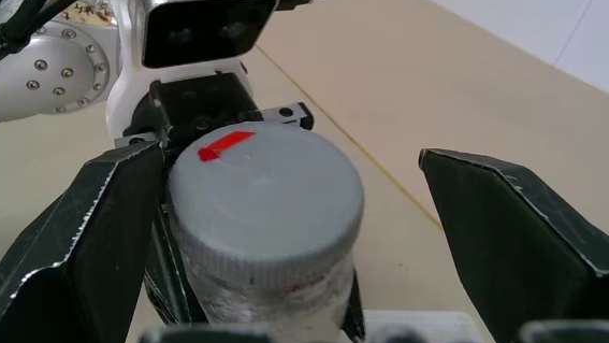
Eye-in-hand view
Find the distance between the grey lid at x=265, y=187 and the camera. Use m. 0.099
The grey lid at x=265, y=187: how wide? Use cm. 4.4
